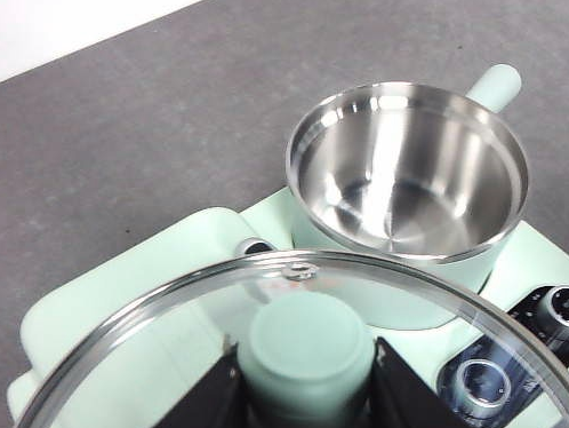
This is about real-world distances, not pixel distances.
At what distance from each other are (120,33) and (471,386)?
586 mm

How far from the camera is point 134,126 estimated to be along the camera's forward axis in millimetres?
569

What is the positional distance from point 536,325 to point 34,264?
16.08 inches

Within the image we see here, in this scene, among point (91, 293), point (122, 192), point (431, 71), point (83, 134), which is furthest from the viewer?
point (431, 71)

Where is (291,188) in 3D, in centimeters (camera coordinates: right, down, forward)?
(0.5, -1.6, 31.5)

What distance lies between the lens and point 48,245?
477 millimetres

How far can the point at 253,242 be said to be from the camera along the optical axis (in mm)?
325

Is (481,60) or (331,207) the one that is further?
(481,60)

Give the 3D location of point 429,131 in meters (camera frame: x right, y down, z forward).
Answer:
(0.104, -0.059, 0.371)

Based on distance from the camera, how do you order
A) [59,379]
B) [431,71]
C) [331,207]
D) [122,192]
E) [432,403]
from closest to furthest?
[432,403]
[59,379]
[331,207]
[122,192]
[431,71]

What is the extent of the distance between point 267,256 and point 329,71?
0.48 m

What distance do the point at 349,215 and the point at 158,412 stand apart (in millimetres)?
254

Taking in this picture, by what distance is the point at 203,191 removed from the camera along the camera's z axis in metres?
0.51

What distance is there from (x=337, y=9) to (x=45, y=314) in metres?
0.54

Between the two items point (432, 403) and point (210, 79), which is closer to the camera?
point (432, 403)

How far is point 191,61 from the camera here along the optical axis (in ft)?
2.09

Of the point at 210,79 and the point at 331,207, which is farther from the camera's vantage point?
the point at 210,79

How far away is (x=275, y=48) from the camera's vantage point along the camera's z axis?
2.123ft

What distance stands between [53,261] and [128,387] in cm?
34.6

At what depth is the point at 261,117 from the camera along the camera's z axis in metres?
0.57

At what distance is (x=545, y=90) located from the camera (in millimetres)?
583

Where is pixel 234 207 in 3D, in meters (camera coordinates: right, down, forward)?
(-0.047, -0.006, 0.496)

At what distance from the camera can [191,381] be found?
16.5cm
